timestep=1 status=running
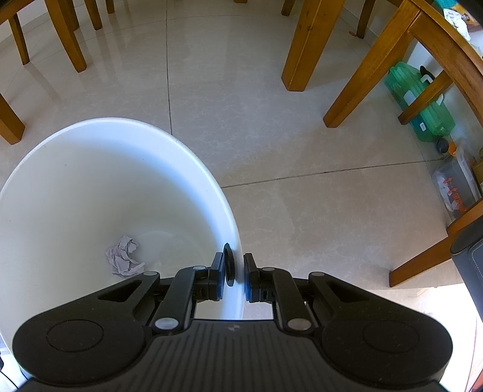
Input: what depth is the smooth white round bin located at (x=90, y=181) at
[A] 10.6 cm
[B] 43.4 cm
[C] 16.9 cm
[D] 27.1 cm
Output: [C] 16.9 cm
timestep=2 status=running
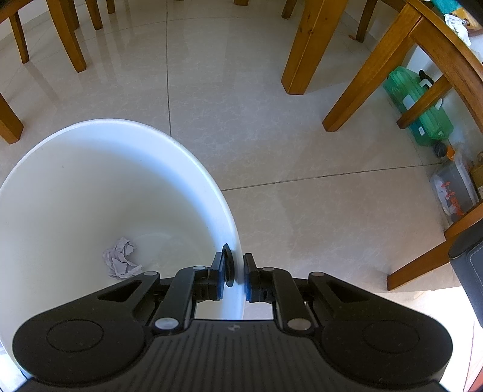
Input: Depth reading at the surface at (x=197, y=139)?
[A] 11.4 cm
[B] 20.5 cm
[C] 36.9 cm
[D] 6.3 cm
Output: [C] 36.9 cm
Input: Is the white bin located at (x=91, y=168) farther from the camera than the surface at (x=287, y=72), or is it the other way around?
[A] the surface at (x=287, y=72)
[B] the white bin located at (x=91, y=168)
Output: [A] the surface at (x=287, y=72)
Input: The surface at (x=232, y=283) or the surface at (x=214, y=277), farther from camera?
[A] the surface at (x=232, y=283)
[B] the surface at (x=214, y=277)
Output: [A] the surface at (x=232, y=283)
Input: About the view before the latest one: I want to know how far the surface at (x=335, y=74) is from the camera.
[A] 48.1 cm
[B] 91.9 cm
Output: [A] 48.1 cm
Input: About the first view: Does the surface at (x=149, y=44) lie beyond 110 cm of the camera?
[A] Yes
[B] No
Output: [B] No
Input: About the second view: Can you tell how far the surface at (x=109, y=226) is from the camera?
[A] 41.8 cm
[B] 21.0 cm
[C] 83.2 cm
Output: [B] 21.0 cm
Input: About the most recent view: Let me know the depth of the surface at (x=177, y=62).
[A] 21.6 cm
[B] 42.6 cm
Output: [B] 42.6 cm
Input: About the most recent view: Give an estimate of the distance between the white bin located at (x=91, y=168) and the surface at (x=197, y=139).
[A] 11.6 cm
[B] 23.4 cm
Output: [B] 23.4 cm
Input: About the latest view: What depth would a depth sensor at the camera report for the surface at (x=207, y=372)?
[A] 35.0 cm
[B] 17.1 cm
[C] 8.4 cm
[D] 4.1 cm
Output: [D] 4.1 cm
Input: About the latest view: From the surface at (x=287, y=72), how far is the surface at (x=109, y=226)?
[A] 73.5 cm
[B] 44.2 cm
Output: [B] 44.2 cm
